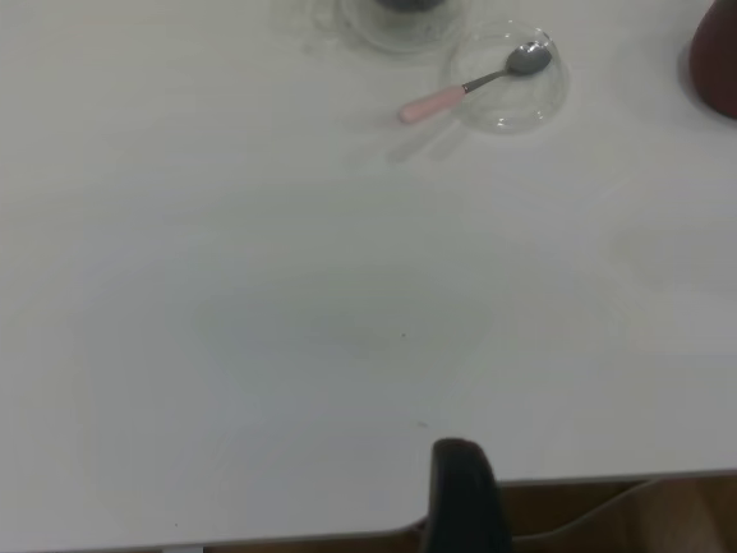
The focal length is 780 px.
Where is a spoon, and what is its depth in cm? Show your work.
Position in the image: (530, 58)
Edge pixels: (398, 112), (548, 51)
Span in the image = √((548 - 398)² + (112 - 51)²) = 162 px
Actual span ≈ 11.8 cm
Depth = focal length × actual span / span in the image = 780 × 11.8 / 162 = 56.8 cm
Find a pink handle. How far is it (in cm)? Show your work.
Position in the image: (420, 109)
Edge pixels: (399, 118), (466, 91)
Span in the image = √((466 - 399)² + (118 - 91)²) = 72 px
Actual span ≈ 5.2 cm
Depth = focal length × actual span / span in the image = 780 × 5.2 / 72 = 56.3 cm
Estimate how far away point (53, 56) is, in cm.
58.7
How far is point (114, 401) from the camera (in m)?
0.488
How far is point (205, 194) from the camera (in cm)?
54.1
